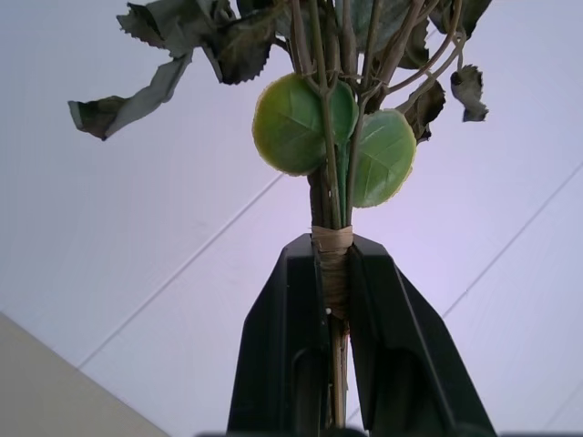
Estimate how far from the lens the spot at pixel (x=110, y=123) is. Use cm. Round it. 9
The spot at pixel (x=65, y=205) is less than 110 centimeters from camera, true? yes
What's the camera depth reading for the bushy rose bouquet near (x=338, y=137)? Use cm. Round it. 9
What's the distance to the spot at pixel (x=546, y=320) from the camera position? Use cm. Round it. 64
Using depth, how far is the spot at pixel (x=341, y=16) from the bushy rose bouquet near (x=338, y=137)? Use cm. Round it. 3
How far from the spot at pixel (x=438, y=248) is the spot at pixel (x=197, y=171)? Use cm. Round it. 39
